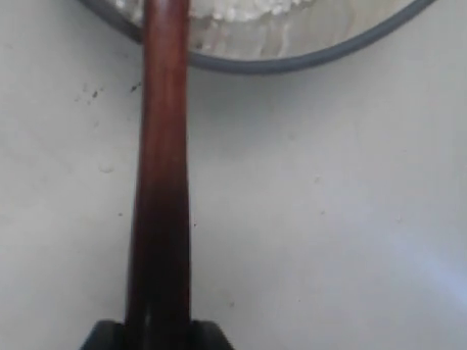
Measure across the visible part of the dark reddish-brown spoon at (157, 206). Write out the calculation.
Physical size ≈ 1.2 cm
Edges: (134, 206), (188, 208)
Apparent size = sqrt((188 - 134)^2 + (208 - 206)^2) = 54 px
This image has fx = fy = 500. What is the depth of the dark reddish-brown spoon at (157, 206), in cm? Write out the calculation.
Distance = focal length * physical size / apparent size = 500 * 1.2 / 54 = 11.1 cm
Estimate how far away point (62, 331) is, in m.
0.22
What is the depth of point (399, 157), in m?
0.26
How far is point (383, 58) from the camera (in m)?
0.21
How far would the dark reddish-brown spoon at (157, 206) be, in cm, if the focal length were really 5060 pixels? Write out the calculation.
Distance = focal length * physical size / apparent size = 5060 * 1.2 / 54 = 112.4 cm
